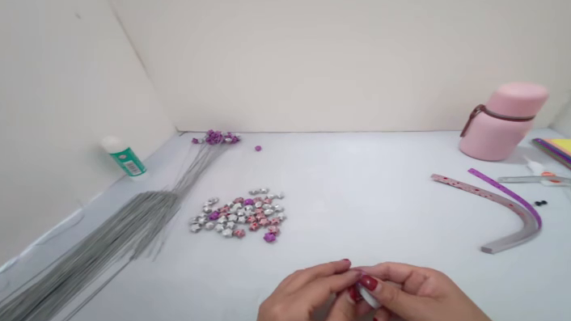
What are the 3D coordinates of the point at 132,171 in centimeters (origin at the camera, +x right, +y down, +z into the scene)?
(-24.8, 2.2, 42.9)

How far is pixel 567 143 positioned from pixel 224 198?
869 millimetres

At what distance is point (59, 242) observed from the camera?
13.57 inches

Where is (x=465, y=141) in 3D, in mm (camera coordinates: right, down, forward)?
(325, -47, 435)

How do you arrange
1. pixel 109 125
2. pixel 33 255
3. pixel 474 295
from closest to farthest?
pixel 474 295, pixel 33 255, pixel 109 125

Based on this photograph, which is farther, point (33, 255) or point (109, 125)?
point (109, 125)

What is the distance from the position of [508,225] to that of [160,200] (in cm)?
47.4

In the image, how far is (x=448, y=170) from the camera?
409mm

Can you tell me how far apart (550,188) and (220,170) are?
0.52 meters

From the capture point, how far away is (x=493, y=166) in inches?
16.08

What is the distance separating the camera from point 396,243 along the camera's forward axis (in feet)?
1.01

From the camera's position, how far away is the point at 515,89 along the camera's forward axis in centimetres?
34.5

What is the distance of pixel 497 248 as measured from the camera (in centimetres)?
29.0

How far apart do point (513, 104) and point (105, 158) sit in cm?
66.3

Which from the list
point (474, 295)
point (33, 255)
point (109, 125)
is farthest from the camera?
point (109, 125)

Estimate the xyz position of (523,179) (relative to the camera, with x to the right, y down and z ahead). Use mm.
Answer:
(372, 40, 377)

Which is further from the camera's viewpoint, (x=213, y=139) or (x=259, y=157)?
(x=213, y=139)

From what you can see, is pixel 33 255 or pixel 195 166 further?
pixel 195 166

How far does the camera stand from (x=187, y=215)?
0.36 metres

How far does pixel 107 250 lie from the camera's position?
0.33 meters

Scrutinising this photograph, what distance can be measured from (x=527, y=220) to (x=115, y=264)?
51.3cm

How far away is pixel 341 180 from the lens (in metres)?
0.41

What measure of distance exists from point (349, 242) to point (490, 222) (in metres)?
0.18
